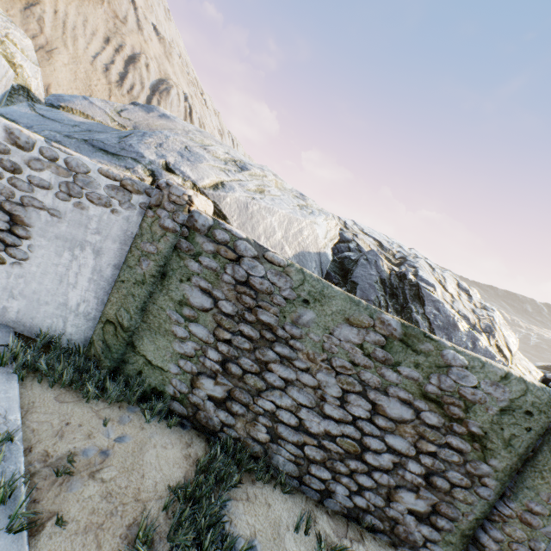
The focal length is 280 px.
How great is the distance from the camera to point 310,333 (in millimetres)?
3941

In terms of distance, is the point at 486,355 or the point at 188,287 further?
the point at 486,355

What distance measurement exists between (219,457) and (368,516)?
7.75 feet

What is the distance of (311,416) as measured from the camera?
13.1ft

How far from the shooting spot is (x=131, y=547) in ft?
8.48

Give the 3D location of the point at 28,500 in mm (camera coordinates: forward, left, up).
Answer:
(2393, 2142, -1955)

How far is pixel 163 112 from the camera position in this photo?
10773mm

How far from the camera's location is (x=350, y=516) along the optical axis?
4035mm

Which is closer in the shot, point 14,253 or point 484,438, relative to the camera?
point 484,438

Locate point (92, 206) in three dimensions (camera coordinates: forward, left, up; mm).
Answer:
(4164, 2765, 1048)

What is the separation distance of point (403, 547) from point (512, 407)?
100 inches

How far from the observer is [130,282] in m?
4.21

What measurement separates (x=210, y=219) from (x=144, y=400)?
301cm

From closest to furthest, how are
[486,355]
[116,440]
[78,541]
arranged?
[78,541] < [116,440] < [486,355]

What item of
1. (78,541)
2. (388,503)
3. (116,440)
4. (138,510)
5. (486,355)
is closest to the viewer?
(78,541)

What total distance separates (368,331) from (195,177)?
4.45m

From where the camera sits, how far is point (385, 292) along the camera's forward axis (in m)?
6.82

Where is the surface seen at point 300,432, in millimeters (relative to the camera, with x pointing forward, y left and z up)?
(4039, -360, -2304)

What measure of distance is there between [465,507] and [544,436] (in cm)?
143

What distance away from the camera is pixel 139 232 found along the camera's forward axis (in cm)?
419

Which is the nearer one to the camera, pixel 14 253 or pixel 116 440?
pixel 116 440

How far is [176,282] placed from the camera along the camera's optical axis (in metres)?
4.15

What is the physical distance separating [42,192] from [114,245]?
4.02 feet
